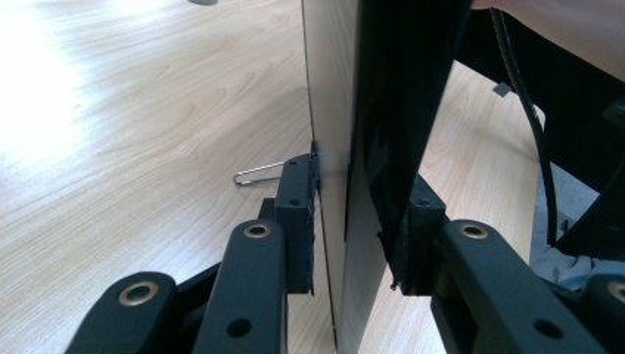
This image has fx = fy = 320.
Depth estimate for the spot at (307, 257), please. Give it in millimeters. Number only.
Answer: 83
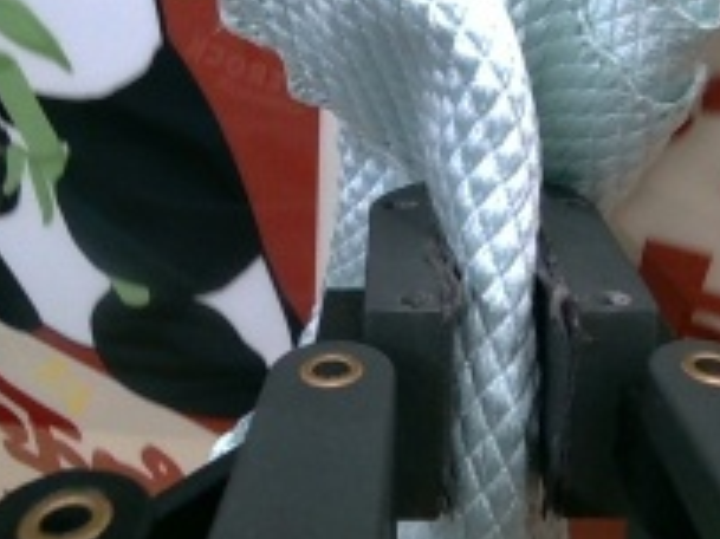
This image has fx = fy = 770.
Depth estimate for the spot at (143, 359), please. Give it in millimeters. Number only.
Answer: 185
